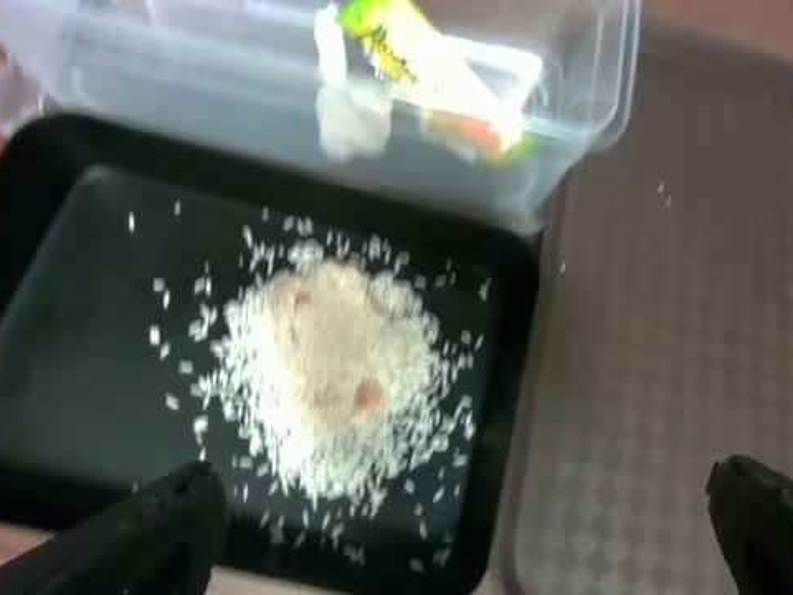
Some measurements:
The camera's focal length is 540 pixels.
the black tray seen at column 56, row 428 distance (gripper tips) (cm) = 25.5
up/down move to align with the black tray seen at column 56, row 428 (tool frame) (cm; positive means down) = 9.7
